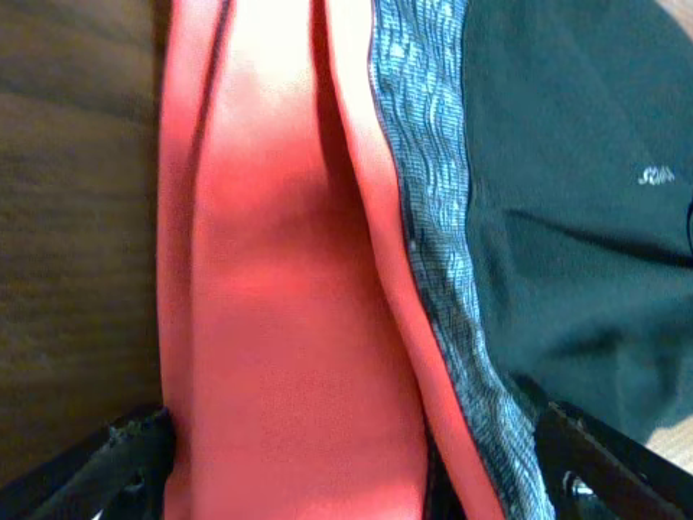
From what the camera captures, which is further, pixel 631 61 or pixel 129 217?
pixel 631 61

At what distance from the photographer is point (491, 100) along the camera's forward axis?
0.149 m

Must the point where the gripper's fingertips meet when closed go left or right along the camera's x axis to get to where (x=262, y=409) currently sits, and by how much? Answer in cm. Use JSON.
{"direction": "left", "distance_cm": 1.9}

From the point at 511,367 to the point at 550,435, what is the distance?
56 mm

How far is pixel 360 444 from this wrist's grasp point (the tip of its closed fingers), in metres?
0.021

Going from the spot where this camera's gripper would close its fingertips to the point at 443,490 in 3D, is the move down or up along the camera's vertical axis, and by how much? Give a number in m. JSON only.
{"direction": "down", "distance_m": 0.026}

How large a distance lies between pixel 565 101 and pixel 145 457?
170mm

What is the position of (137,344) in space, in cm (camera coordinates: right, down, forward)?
(-4.3, 1.7, 9.7)

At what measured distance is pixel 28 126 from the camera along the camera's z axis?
3.39 inches

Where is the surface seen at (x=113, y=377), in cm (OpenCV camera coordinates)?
(-4.7, 2.4, 9.4)

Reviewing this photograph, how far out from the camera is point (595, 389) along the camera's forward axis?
0.161 meters

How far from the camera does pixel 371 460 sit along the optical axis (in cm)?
11.4

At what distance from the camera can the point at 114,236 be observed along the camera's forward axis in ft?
0.310

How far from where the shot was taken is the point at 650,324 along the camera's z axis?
0.640 ft

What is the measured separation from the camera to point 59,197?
89 millimetres

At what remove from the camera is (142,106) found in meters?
0.097

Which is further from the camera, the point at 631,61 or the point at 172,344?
the point at 631,61

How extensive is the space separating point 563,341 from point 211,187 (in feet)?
0.424

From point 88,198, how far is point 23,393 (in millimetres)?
38

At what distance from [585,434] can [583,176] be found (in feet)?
0.415

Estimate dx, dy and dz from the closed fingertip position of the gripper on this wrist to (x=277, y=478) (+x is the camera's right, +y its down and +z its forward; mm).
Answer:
(-16, 15, 9)

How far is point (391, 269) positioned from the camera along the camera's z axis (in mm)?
96

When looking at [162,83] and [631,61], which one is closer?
[162,83]

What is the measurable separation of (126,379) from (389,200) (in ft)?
0.212

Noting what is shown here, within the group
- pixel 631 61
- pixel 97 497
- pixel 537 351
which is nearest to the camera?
pixel 97 497

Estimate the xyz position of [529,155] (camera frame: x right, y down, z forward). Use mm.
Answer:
(63, -36, 159)

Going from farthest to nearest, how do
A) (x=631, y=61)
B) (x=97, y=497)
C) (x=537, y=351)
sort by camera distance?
(x=631, y=61) → (x=537, y=351) → (x=97, y=497)
